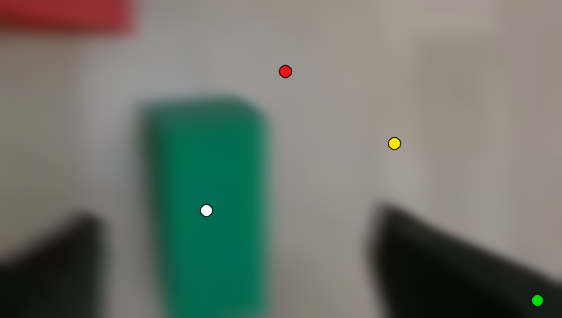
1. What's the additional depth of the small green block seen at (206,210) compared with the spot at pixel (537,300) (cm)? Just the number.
7.7
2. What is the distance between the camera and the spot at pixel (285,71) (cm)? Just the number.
18.6
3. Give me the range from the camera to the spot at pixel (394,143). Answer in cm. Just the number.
19.7
